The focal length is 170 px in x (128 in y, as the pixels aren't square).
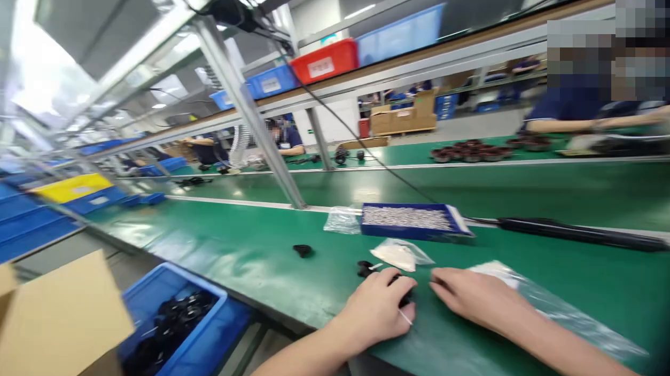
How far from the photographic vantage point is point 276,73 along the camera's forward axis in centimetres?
37.7

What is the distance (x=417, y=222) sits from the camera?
0.52 m

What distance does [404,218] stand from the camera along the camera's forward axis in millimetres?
539

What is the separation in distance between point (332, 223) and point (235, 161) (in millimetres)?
942

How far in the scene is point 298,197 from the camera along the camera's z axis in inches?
26.50

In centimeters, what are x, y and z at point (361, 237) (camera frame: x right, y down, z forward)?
(7.7, 20.1, 54.4)

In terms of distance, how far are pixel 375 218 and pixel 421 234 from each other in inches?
4.80

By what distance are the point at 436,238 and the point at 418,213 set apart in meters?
0.10

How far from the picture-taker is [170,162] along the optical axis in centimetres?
179.7

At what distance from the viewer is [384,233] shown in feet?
1.67

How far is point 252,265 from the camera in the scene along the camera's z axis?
0.47m

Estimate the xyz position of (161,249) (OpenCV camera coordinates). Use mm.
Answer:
(-697, 330, 567)

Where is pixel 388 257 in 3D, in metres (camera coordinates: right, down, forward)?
(0.121, 0.217, 0.428)

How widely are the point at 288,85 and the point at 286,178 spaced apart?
350 mm

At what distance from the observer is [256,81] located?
40.1 cm

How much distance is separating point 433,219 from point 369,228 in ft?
0.58

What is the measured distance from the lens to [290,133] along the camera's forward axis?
152.0 cm
